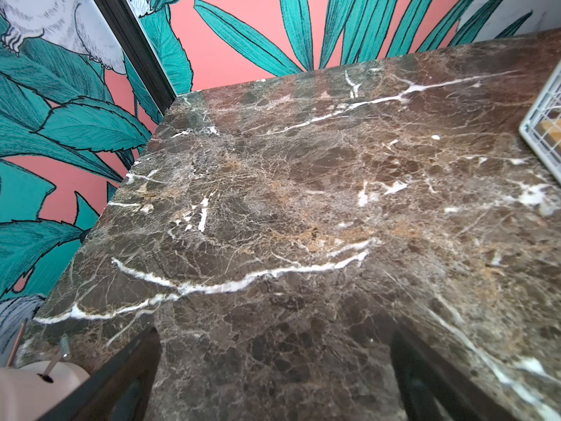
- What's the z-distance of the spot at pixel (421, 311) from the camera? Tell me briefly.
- Estimated at 150 mm.
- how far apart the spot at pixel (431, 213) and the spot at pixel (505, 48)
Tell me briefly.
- I get 263 mm.
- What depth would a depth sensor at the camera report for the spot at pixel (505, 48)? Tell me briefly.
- 289 mm, roughly.
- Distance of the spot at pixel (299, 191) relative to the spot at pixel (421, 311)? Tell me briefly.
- The distance is about 126 mm.
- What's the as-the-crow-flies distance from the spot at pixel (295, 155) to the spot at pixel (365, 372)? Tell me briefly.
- roughly 186 mm
